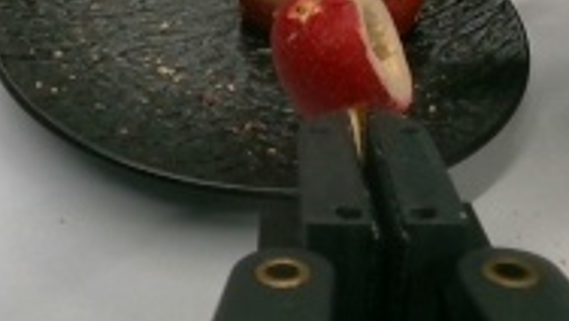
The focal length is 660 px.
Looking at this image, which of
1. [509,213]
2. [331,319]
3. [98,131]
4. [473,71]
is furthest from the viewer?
[473,71]

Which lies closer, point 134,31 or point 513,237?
point 513,237

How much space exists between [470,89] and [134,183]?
125 millimetres

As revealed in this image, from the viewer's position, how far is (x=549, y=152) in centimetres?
24.5

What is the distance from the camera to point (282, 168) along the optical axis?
201 mm

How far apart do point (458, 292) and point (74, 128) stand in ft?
0.500

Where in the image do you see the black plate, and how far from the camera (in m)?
(104, 25), 0.251 m

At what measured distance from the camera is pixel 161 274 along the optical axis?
19.1 cm

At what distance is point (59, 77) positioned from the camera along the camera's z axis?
8.60 inches

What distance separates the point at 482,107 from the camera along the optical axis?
22.9 cm

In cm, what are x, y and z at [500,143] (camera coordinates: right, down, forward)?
(8.1, -0.6, 24.6)

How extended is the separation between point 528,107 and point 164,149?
0.150m

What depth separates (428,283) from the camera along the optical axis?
0.079m

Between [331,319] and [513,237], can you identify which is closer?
[331,319]

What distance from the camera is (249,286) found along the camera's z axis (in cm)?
7.0

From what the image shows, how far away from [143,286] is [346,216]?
0.119 meters

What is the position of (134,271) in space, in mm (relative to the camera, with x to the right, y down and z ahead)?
(-43, 32, 191)

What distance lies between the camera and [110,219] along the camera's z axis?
0.203 m
